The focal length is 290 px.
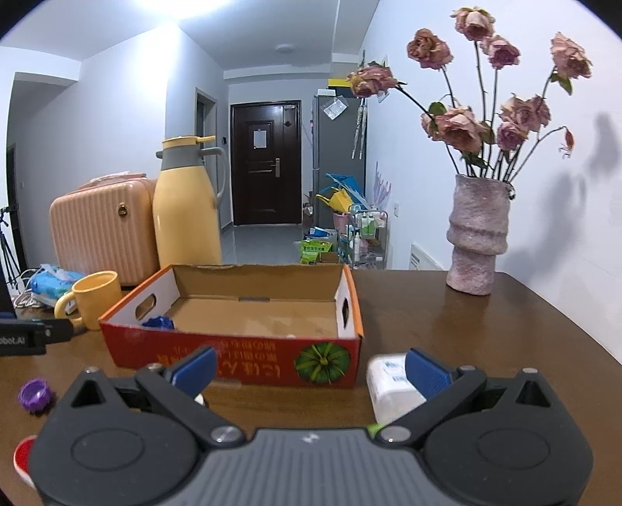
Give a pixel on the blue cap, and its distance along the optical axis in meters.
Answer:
(157,322), 0.404 meters

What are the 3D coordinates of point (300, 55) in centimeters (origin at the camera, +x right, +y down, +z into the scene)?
(-17.4, -327.7, 326.7)

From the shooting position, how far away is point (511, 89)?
525 millimetres

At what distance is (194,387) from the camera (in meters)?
0.10

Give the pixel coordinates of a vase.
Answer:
(476, 241)

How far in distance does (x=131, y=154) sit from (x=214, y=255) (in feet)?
8.88

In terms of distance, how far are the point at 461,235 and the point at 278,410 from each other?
46.9 centimetres

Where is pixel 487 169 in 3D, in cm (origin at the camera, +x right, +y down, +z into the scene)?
(33.5, -21.3, 45.1)

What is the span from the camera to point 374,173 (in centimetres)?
249.8

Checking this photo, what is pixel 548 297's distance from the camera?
0.51m

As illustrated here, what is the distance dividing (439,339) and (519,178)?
0.55 m

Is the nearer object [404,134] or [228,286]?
[228,286]

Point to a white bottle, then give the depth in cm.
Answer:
(388, 383), 26.1 cm

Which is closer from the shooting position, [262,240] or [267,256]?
[267,256]

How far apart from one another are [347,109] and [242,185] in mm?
2491

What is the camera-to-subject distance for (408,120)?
4.830ft

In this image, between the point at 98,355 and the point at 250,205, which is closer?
the point at 98,355

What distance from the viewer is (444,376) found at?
9.7 centimetres

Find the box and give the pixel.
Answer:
(233, 352)

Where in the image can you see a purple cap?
[35,393]

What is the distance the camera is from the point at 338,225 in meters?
2.82

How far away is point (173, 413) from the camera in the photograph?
2.39 inches
